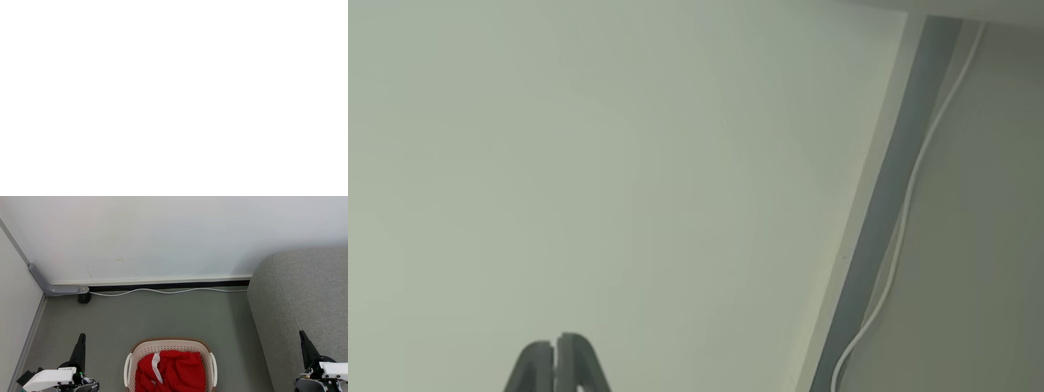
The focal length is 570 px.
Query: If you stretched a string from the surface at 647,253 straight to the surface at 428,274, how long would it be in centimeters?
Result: 27.1 centimetres
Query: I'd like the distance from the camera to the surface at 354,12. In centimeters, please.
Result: 53.0 centimetres
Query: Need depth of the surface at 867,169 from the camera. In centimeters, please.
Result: 77.8 centimetres
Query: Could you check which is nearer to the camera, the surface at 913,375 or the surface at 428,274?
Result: The surface at 428,274
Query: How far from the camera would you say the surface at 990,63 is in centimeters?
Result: 70.5 centimetres
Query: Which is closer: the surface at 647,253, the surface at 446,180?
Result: The surface at 446,180
